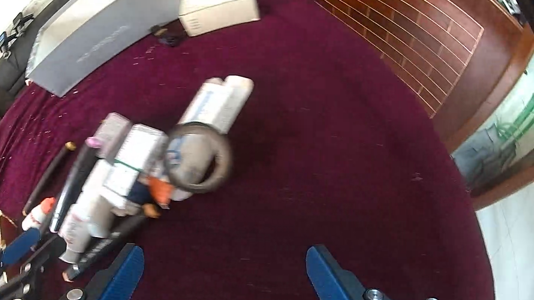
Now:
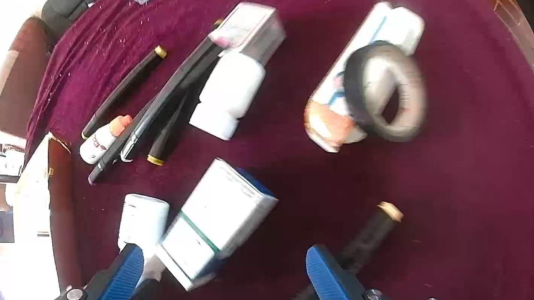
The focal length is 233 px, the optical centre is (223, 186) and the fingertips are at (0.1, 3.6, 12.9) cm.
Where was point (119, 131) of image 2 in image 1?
[47, 210]
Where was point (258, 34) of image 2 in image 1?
[115, 143]
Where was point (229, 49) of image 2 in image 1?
[99, 153]
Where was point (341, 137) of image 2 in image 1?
[167, 199]
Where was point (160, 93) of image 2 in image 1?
[66, 183]
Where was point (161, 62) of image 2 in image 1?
[71, 154]
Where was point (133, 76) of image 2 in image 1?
[54, 166]
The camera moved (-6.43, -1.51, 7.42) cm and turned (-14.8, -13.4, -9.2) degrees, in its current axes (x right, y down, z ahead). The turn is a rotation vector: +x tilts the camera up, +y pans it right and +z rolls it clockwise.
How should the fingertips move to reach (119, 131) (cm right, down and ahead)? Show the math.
In image 1: (47, 210)
Lens distortion: too large to triangulate
Depth ≈ 20.9 cm
Right of the camera ≈ -10.3 cm
Down from the camera ≈ -5.4 cm
Offset = (right, down, depth) - fingertips = (-10.3, -5.4, 20.9) - (0.1, 3.6, 12.9) = (-10.4, -9.0, 8.0) cm
Would the fingertips close on that exact spot? no
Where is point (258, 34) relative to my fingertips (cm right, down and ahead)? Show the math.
In image 1: (115, 143)
Lens distortion: too large to triangulate
Depth ≈ 13.4 cm
Right of the camera ≈ 2.4 cm
Down from the camera ≈ -10.4 cm
Offset = (right, down, depth) - fingertips = (2.4, -10.4, 13.4) - (0.1, 3.6, 12.9) = (2.3, -14.0, 0.5) cm
Would the fingertips close on that exact spot? no
